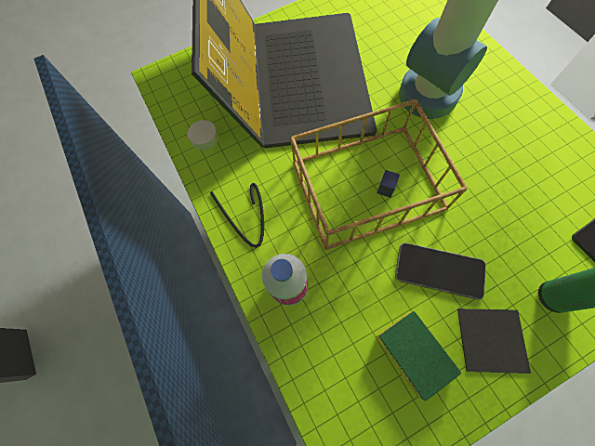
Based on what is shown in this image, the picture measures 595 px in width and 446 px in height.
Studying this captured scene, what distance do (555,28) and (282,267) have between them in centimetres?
219.8

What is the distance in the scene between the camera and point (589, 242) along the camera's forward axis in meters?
0.57

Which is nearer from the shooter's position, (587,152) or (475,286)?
(475,286)

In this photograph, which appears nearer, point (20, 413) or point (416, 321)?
point (416, 321)

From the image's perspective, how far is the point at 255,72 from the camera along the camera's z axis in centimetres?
72.4

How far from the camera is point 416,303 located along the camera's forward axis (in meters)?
0.56

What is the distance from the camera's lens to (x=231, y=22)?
664mm

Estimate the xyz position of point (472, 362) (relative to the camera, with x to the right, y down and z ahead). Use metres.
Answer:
(0.278, 0.222, 0.521)

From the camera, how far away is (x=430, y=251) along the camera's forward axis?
584 millimetres

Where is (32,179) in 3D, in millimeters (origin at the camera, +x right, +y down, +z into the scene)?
(-1279, -208, 1583)

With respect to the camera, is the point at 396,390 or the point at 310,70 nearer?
the point at 396,390

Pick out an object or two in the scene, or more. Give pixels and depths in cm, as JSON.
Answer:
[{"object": "laptop", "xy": [281, 72], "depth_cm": 74.2}, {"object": "cap", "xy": [203, 135], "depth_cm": 68.2}, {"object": "phone", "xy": [441, 270], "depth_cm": 57.1}, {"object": "block", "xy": [388, 183], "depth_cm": 60.3}]

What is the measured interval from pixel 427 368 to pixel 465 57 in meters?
0.52

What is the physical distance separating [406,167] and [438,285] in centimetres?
23.8

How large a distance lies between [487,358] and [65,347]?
1469mm

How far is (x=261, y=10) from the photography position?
1.92 m

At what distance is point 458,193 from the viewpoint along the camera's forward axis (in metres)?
0.56

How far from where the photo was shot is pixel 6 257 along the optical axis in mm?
1446
